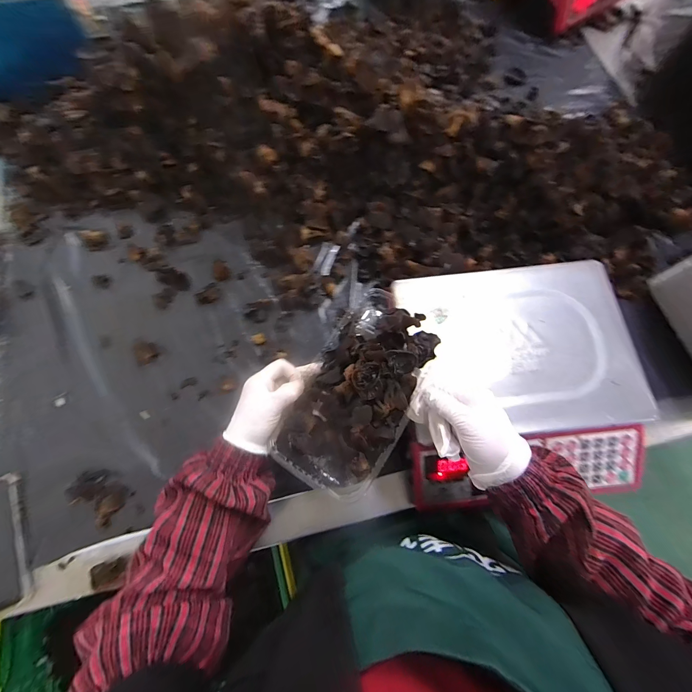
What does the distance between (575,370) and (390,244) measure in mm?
329

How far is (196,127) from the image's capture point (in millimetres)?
546

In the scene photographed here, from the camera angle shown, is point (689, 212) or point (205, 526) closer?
point (205, 526)

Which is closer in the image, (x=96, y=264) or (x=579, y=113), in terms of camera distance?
(x=96, y=264)

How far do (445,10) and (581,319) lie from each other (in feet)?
2.760

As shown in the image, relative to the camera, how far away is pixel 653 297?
54.1cm

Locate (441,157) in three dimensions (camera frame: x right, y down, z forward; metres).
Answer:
(0.163, -0.320, 0.555)

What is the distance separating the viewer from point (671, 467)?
1.284 metres

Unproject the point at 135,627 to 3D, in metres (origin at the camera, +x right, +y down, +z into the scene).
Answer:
(-0.182, 0.244, 0.282)

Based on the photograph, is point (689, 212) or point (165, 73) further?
point (689, 212)

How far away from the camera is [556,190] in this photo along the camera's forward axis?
0.525m

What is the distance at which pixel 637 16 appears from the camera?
0.801 metres

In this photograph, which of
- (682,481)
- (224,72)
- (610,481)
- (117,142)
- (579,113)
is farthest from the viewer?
(682,481)

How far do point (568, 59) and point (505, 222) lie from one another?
56.6 cm

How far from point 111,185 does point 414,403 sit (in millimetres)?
660

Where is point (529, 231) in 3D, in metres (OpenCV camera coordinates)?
(0.314, -0.197, 0.559)

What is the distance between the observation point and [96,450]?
479mm

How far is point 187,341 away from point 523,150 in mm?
619

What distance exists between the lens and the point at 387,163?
54.1 cm

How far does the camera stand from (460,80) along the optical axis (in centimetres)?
71.7

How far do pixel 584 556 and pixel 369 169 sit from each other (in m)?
0.576

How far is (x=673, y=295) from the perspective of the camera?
0.503 m

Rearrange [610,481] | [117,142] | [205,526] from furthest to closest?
[117,142] → [610,481] → [205,526]
